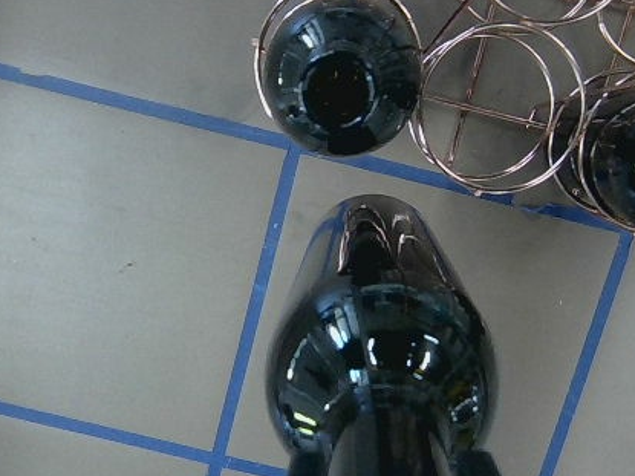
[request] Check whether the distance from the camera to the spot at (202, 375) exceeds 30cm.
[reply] Yes
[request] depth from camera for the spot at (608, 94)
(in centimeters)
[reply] 36.5cm
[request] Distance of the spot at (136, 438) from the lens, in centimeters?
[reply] 52.8cm
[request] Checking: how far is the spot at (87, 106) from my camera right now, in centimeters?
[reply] 48.1cm
